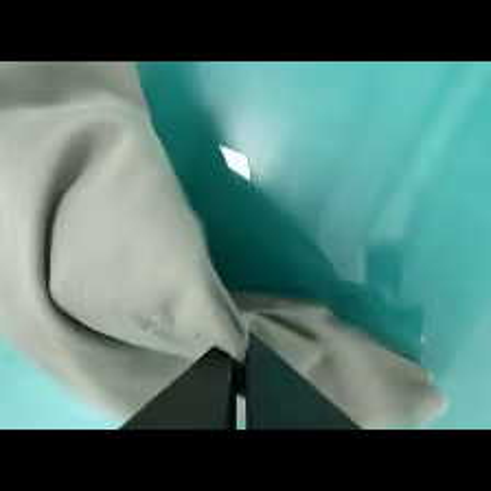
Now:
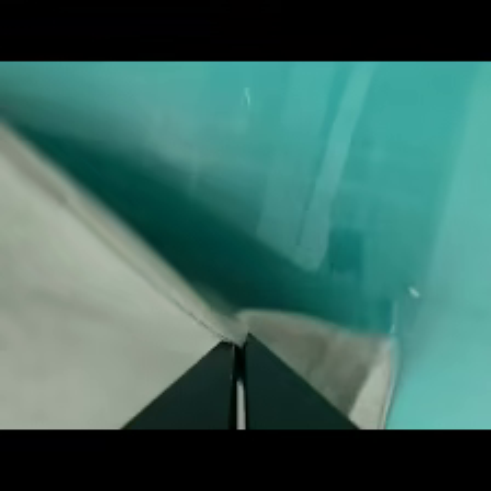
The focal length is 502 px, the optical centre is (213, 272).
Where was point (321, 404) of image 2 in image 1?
on the gripper
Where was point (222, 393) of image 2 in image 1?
on the gripper
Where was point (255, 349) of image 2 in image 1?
on the gripper
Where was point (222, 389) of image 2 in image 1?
on the gripper
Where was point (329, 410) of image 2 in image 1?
on the gripper
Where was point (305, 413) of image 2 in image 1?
on the gripper
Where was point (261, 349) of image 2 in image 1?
on the gripper
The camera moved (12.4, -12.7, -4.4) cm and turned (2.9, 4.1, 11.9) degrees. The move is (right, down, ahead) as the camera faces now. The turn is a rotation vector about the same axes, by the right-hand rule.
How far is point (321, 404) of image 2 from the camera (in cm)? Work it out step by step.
In image 1: it moves with the camera, so can't triangulate
Estimated depth: about 11.2 cm
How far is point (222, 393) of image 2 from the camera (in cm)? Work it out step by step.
In image 1: it moves with the camera, so can't triangulate
Estimated depth: about 12.4 cm
